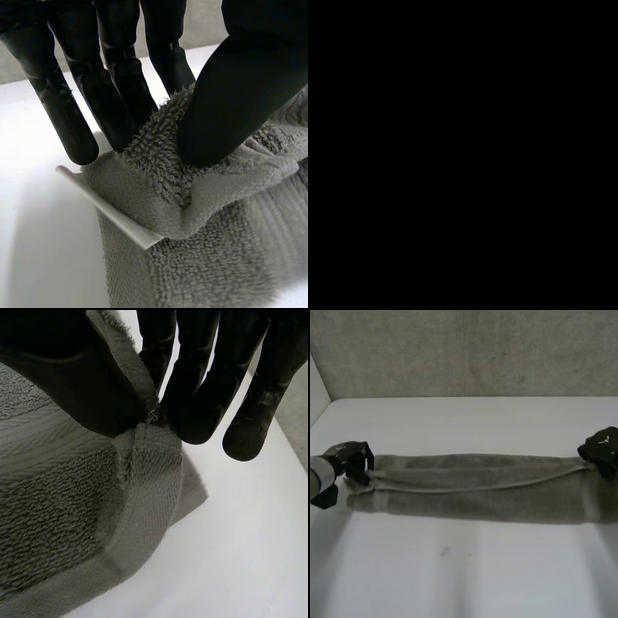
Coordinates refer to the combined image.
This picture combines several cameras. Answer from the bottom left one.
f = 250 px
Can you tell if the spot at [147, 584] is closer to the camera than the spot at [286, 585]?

Yes

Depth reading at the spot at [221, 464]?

The camera is separated from the spot at [221, 464] by 330 mm.

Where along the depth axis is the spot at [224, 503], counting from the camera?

From where the picture was taken, the spot at [224, 503] is about 304 mm away.

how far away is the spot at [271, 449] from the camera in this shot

The image puts the spot at [271, 449] at a depth of 469 mm.

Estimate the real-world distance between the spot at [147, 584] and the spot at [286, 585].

The distance of the spot at [147, 584] from the spot at [286, 585] is about 222 mm.

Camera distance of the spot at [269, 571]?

In camera coordinates, the spot at [269, 571] has a depth of 308 mm.

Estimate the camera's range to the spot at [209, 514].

Measured from the camera, the spot at [209, 514] is 279 mm away.

